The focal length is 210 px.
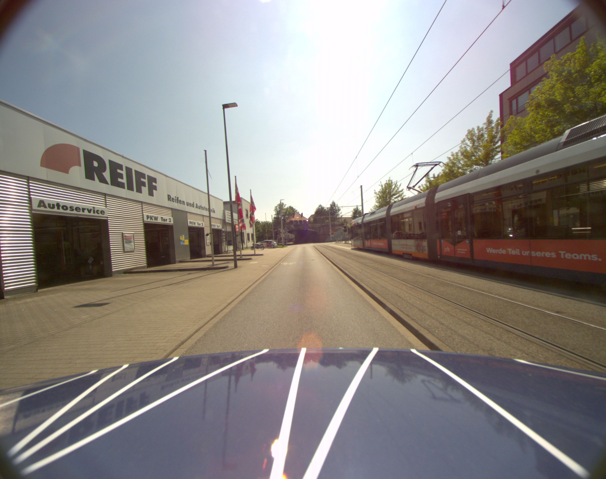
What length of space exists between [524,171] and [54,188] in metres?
15.9

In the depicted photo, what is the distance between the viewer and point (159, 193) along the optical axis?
49.1 feet

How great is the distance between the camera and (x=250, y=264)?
14.8 m

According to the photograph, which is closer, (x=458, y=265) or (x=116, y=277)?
(x=458, y=265)

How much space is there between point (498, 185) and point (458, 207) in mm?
1472

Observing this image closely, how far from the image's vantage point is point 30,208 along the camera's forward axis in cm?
784

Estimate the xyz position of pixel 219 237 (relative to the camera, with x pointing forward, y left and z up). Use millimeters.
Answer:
(25867, 10348, 567)

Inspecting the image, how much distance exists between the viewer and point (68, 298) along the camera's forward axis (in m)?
7.21

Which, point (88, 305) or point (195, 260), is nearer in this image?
point (88, 305)

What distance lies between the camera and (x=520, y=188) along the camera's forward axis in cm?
510

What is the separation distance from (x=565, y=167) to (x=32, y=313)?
12.9m

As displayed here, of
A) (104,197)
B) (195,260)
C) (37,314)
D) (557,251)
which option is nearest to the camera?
(557,251)

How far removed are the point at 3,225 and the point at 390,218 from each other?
16.5 metres

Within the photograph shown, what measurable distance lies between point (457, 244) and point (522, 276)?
8.85 ft

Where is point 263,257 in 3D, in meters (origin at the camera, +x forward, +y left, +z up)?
(19.82, 3.83, -1.49)

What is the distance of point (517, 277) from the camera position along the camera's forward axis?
5305 mm

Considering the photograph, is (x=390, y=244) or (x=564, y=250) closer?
(x=564, y=250)

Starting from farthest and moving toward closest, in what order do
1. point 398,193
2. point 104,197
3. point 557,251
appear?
point 398,193 → point 104,197 → point 557,251

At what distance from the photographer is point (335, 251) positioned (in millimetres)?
22467

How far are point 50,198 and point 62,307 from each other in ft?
18.0

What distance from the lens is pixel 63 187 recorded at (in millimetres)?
9005

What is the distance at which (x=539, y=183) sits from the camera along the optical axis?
4698 millimetres

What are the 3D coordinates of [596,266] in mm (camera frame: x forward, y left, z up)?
(3862, -5297, -456)
